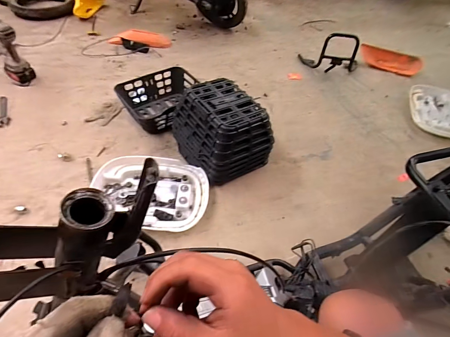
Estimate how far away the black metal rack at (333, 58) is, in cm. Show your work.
Opposite edges: (297, 54), (356, 54)
Real size ≈ 31.4 cm
Size in the image = 356 - 297 = 59 px
Focal length ≈ 280 px
Distance = focal length * real size / size in the image = 280 * 31.4 / 59 = 149.0 cm
